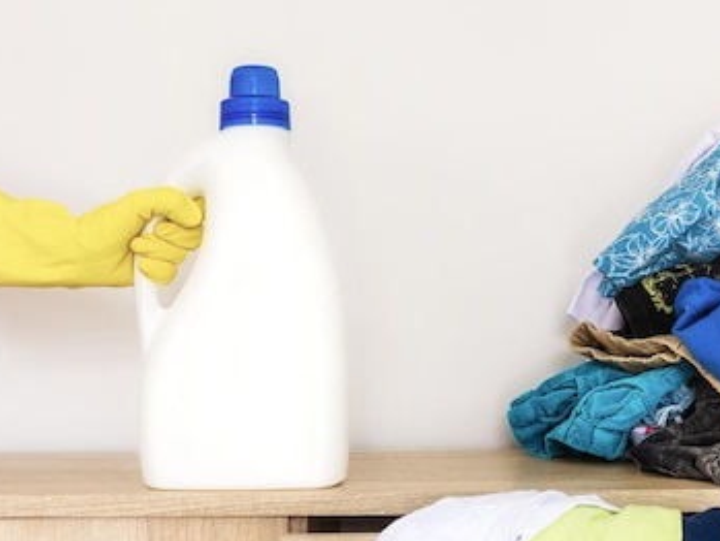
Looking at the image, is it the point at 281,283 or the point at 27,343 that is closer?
the point at 281,283

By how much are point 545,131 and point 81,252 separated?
24.6 inches

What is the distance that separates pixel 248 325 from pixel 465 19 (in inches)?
23.6

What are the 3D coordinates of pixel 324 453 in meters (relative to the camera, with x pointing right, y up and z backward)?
(-0.03, -0.17, -1.05)

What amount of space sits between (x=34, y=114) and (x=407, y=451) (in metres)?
0.62

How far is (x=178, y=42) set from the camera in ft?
4.85

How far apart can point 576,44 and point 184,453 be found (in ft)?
2.44

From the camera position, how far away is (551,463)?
1244 mm

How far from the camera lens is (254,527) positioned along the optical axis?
1.01 metres

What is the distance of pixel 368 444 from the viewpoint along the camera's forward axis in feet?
4.75

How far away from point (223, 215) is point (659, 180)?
63 cm

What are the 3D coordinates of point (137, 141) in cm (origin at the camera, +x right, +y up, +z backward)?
(-28, 16, -148)

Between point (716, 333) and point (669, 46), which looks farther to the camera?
point (669, 46)

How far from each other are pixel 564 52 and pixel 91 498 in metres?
0.81

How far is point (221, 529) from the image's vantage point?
1.02 meters

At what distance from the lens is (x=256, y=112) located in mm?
1092

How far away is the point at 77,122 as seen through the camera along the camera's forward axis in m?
1.48

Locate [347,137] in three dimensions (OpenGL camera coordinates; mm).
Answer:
(-15, 166, -1461)

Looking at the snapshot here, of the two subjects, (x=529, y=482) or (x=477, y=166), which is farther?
(x=477, y=166)

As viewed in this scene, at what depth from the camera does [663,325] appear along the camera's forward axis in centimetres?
119

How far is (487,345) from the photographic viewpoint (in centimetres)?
145
